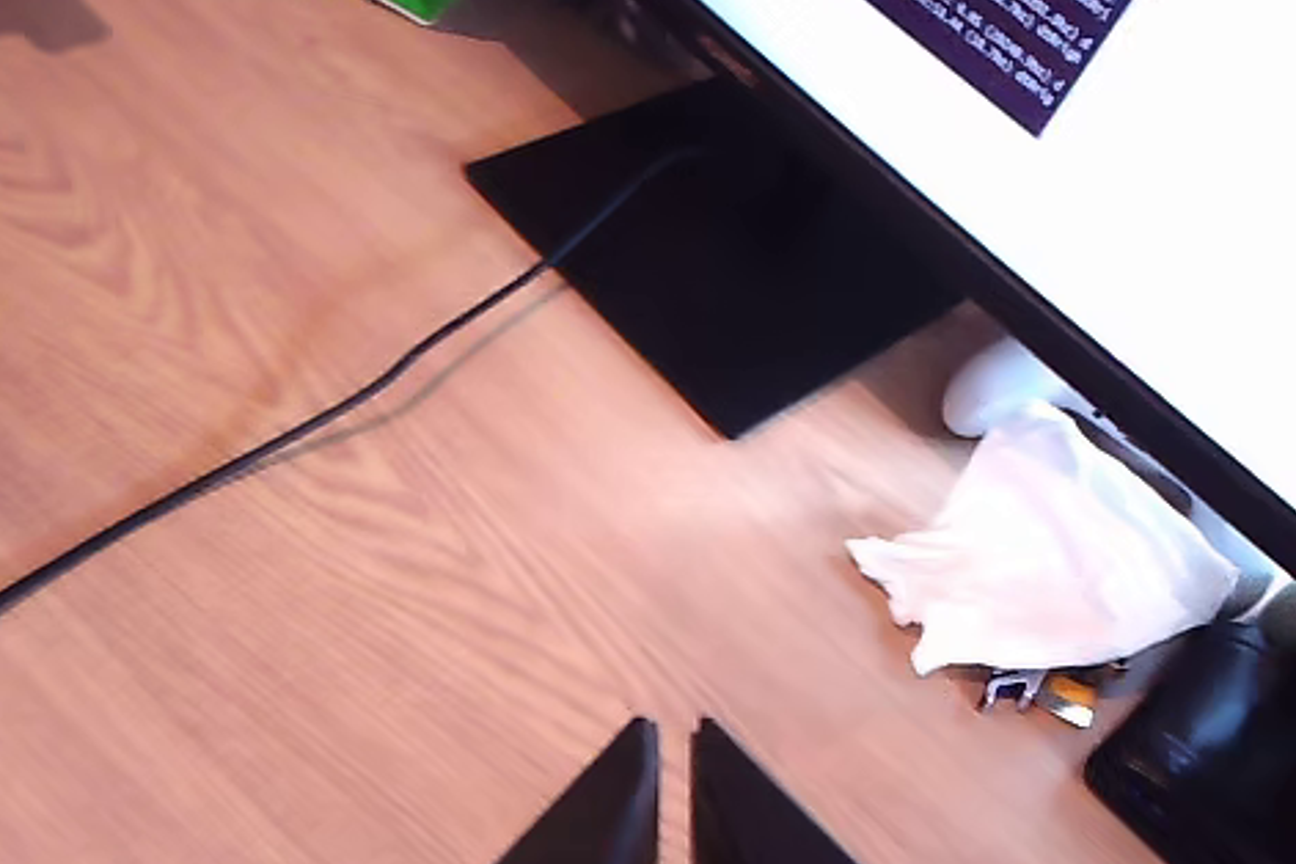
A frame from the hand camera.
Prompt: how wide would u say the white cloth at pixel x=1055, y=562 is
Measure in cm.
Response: Somewhere near 11.1 cm.

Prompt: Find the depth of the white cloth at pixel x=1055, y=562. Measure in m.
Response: Estimated at 0.480 m.

